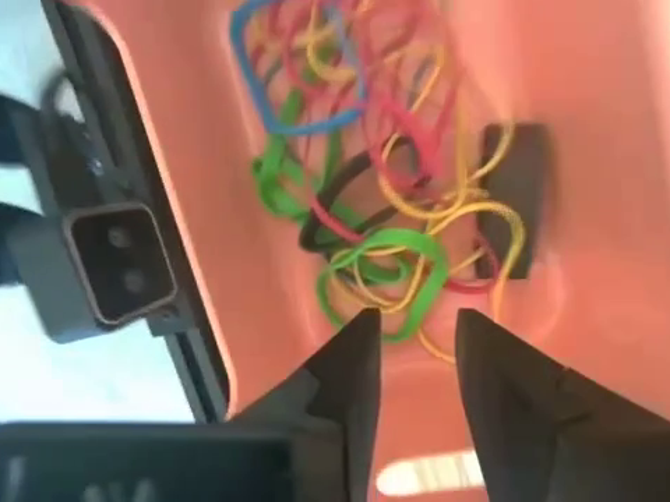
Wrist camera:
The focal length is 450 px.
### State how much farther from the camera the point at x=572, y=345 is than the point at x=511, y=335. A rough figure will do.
Around 10 centimeters.

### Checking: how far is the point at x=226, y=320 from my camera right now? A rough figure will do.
Around 16 centimeters.

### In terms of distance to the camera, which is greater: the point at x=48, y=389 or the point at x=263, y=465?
The point at x=48, y=389.

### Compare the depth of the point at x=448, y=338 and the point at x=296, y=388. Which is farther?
The point at x=448, y=338.

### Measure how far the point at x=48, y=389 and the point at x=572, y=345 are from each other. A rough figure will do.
Around 26 centimeters.

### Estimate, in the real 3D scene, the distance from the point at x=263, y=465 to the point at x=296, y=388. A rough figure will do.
Around 3 centimeters.

